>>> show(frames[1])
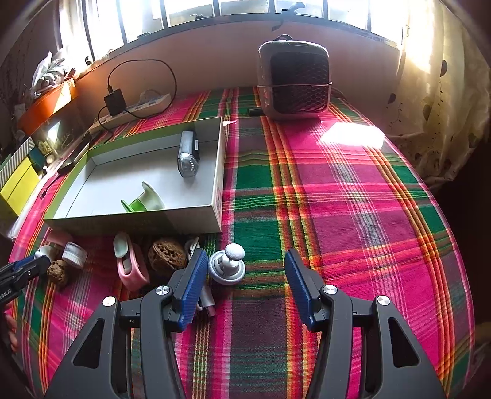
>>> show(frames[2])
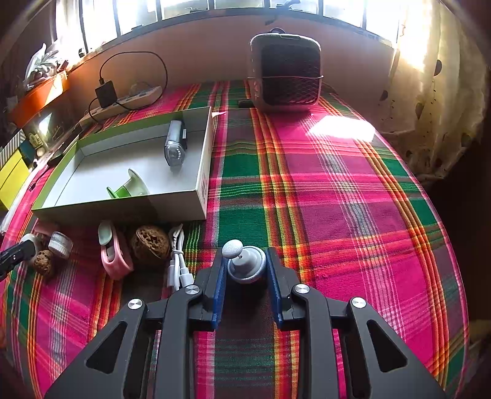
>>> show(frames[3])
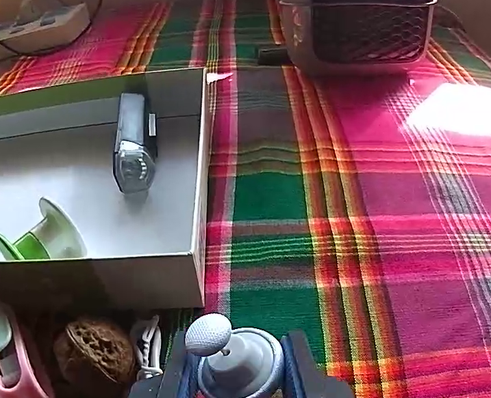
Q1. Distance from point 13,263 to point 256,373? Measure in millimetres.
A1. Estimated: 103 millimeters.

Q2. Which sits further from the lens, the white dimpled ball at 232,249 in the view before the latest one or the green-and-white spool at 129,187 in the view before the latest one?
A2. It would be the green-and-white spool.

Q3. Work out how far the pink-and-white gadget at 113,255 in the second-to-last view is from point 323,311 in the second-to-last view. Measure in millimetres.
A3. About 136 millimeters.

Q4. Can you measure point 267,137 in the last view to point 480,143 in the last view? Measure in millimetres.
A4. Straight line: 145 millimeters.

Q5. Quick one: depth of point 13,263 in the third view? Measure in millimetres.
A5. Its depth is about 142 millimeters.

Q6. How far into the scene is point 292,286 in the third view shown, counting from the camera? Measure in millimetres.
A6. Around 175 millimeters.

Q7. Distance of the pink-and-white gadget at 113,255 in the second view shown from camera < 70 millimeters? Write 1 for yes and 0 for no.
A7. 0

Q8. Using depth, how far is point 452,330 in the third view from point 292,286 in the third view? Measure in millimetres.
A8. Approximately 72 millimeters.

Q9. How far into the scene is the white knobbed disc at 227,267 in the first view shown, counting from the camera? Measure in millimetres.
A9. 117 millimeters from the camera.

